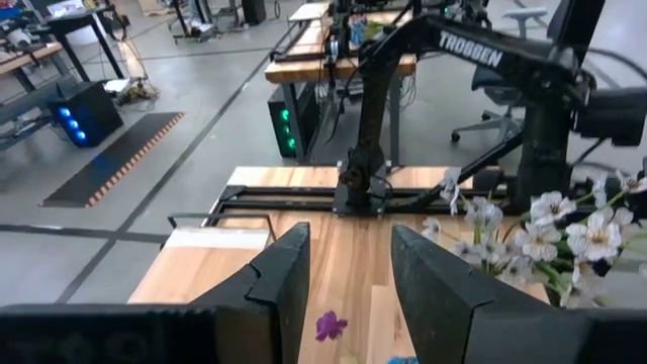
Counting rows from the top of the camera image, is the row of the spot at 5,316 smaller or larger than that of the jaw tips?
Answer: larger
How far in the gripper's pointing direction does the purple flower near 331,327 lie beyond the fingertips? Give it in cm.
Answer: approximately 17.7 cm
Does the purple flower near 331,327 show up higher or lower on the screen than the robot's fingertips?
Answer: lower
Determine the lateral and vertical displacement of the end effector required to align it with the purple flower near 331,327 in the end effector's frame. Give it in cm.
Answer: 0.5 cm left, then 20.4 cm down
